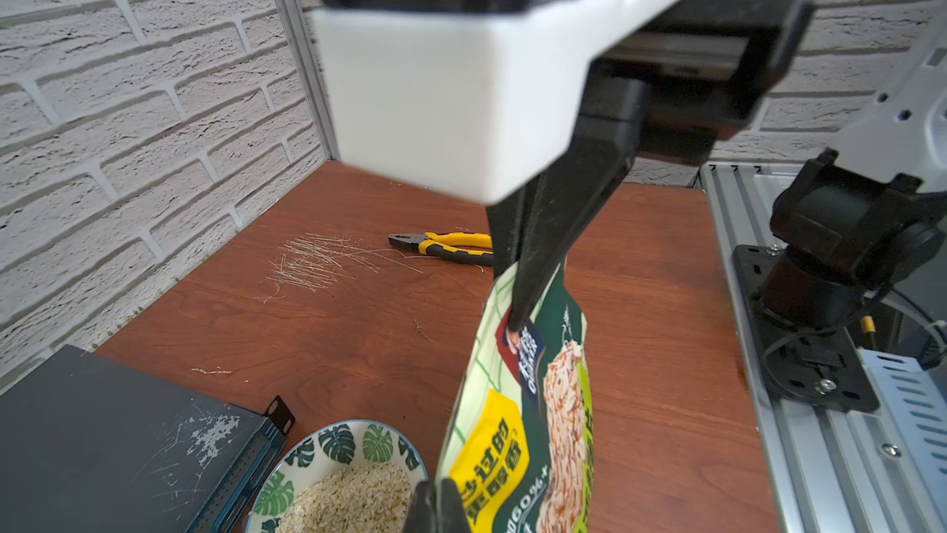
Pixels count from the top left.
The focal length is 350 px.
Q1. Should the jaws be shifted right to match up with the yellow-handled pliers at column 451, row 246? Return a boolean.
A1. true

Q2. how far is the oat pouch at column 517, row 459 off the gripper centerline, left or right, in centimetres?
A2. right: 2.8 centimetres

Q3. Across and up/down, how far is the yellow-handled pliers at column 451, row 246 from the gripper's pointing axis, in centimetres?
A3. right: 1.8 centimetres and down: 7.9 centimetres

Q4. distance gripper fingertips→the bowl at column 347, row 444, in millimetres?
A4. roughly 208 millimetres

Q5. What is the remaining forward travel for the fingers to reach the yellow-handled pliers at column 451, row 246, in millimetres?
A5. roughly 399 millimetres

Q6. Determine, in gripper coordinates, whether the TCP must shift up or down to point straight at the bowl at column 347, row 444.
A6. down

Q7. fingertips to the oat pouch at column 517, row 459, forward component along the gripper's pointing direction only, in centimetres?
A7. roughly 2.5 centimetres

